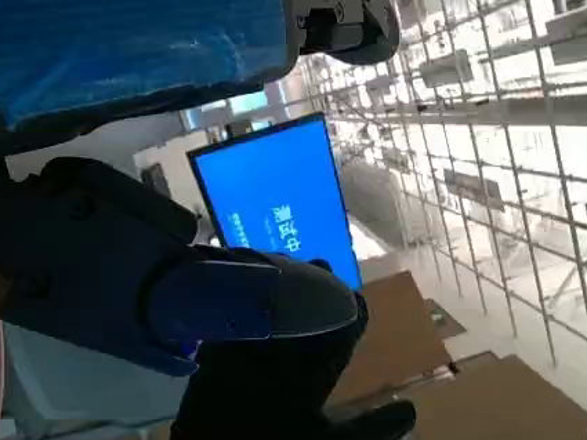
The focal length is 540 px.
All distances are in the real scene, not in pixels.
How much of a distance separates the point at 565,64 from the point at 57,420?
9.664ft

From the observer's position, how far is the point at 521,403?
3119 mm

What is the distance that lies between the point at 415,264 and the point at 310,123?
13.736ft

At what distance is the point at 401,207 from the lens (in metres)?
5.426

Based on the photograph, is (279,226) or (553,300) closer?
(279,226)

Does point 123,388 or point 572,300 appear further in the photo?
point 572,300

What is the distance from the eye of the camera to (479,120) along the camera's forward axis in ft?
12.954

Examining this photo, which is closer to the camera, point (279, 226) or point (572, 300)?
point (279, 226)

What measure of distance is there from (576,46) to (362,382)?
2.277 m

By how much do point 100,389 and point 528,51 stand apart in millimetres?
3116

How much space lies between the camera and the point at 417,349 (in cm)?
351.5

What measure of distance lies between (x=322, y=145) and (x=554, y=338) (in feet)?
10.170

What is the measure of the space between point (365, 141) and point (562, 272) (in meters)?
2.600

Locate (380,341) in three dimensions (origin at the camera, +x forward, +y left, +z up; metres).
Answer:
(3.522, -0.557, -0.772)

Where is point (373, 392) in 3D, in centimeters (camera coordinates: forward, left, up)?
(337.2, -48.9, -104.7)

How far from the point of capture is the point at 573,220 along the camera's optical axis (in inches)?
128.82

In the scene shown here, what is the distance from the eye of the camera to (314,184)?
1.390 meters

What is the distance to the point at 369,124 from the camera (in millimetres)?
5704

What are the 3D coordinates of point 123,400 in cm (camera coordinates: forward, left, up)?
(113.2, 34.6, -36.7)

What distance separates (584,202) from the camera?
3152 mm

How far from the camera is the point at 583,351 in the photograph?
11.466 feet
